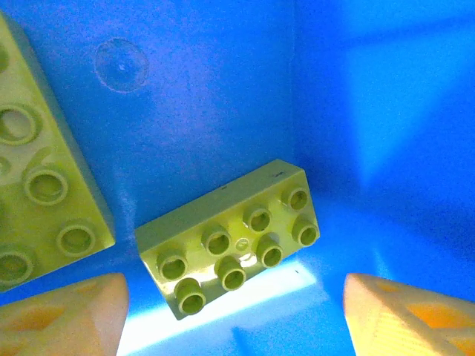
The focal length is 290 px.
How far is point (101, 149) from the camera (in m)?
0.094
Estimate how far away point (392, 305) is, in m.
0.068
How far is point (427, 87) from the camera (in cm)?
7.1
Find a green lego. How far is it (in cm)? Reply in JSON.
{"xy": [210, 245], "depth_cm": 10.0}
